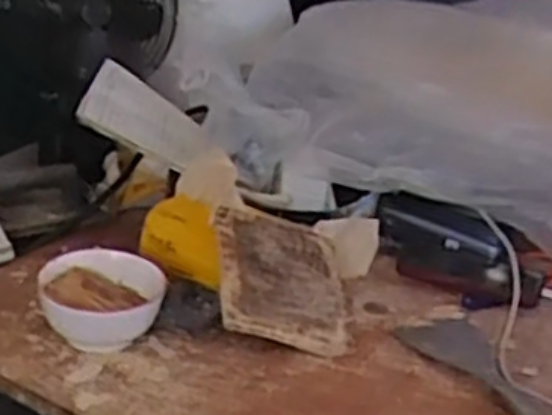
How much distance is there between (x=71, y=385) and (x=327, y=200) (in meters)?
0.401

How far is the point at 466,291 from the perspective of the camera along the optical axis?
3.421ft

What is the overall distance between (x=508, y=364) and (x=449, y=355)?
0.058 meters

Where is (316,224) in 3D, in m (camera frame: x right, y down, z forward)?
(0.045, 0.019, 1.044)

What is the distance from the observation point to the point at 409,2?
147.9 cm

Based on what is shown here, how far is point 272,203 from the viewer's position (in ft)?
3.513

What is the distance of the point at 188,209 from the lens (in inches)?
40.10

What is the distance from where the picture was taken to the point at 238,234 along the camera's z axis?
37.87 inches

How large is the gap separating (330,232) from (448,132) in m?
0.171

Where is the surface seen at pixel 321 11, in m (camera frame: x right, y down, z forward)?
(0.064, -0.277, 1.338)

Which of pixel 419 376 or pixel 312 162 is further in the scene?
pixel 312 162

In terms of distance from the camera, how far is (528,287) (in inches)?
40.73

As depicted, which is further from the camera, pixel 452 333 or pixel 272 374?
pixel 452 333

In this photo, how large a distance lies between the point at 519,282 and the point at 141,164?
0.501m

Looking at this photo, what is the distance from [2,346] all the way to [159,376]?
15.0 cm

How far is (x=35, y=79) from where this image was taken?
124.3cm

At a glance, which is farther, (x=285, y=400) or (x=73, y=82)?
(x=73, y=82)

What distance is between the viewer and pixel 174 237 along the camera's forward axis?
1012 millimetres

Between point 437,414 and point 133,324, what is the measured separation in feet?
0.939

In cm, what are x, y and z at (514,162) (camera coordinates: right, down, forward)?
(25.1, -4.7, 100.4)

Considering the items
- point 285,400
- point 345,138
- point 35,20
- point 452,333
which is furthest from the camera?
point 35,20

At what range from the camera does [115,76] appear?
3.987 feet

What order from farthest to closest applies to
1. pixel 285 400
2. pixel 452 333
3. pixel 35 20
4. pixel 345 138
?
pixel 35 20 > pixel 345 138 > pixel 452 333 > pixel 285 400
